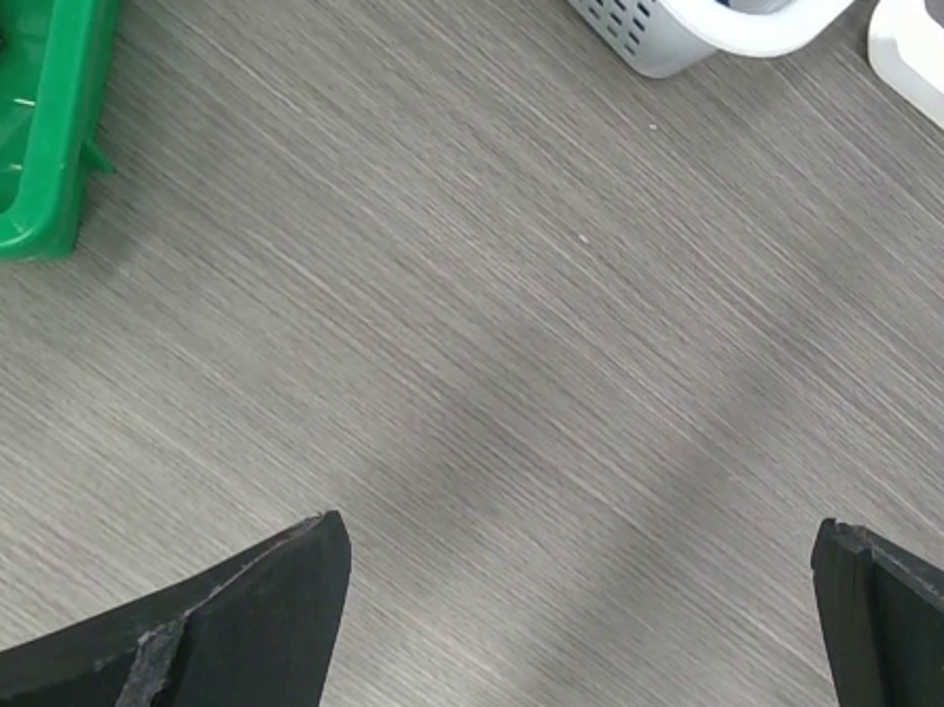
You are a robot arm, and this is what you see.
- How far left or right of the fingertips is the white basket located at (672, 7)?
- right 2.6 cm
- What forward distance along the gripper's axis separates the fingertips from the white basket?
- 20.1 cm
